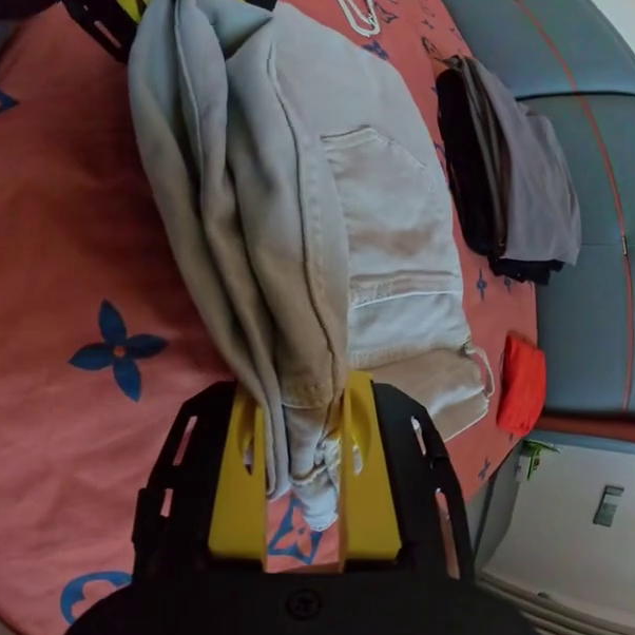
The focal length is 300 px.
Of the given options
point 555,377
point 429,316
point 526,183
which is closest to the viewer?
point 429,316

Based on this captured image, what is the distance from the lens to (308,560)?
7.56 inches

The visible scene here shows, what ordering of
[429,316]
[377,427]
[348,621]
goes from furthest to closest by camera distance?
[429,316]
[377,427]
[348,621]

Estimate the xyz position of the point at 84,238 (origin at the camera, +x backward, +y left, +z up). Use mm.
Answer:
(-122, 116, 46)

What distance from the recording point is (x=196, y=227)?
10.0cm

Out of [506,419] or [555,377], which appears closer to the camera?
[506,419]

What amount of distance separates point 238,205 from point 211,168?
1.7 centimetres

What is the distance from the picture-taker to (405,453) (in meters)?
0.077

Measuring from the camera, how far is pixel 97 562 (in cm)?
9.7

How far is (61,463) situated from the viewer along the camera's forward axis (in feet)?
0.327

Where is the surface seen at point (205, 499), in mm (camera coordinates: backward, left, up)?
(-59, 27, -43)

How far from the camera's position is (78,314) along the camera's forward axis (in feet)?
0.386

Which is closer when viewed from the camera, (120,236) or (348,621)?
(348,621)

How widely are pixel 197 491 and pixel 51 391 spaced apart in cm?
10.8

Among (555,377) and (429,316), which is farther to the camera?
(555,377)

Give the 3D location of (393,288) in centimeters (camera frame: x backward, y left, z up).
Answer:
(-18.2, -4.7, 1.9)

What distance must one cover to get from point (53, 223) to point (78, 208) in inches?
0.60

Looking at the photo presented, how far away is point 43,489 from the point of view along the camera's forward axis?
0.296 feet

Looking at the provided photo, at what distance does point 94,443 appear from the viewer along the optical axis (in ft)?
0.369

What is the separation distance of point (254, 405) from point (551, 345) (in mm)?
883

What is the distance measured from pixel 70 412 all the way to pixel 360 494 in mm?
139

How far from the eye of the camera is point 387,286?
0.589ft
